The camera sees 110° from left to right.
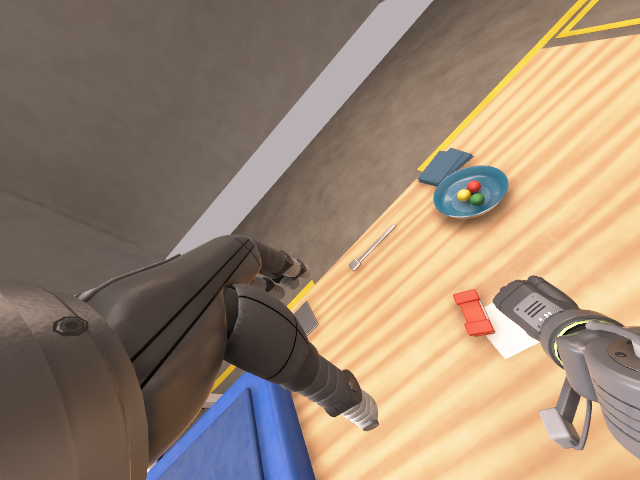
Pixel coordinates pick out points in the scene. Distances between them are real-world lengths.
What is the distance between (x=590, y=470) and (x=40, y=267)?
5965mm

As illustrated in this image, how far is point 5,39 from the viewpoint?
343.4cm

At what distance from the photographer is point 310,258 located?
2.192 meters

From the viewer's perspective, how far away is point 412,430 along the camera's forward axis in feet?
1.613

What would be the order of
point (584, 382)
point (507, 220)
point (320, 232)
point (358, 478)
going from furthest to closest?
point (320, 232), point (507, 220), point (358, 478), point (584, 382)

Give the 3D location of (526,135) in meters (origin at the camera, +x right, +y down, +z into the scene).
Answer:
(0.602, -0.305, 0.656)

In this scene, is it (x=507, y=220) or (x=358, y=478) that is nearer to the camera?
(x=358, y=478)

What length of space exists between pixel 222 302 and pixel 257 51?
243.68 inches

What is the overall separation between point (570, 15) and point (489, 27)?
2.324ft

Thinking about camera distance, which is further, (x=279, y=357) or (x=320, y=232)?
(x=320, y=232)

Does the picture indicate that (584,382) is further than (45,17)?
No

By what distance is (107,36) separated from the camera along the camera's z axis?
380.6cm

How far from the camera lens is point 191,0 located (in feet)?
13.053

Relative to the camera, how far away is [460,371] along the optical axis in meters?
0.489

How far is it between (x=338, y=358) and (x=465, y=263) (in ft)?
1.481

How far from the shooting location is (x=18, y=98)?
147.82 inches

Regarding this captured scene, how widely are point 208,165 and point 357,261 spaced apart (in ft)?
18.454

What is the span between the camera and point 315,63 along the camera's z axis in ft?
16.998

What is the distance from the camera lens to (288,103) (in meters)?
5.361

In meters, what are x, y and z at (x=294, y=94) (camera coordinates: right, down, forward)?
(-0.603, -3.443, 5.319)

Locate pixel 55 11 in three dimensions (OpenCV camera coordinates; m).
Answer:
(-4.105, -3.546, 3.488)

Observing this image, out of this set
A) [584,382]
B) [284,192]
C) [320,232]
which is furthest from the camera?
[284,192]

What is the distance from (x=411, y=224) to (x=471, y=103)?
5.960 ft
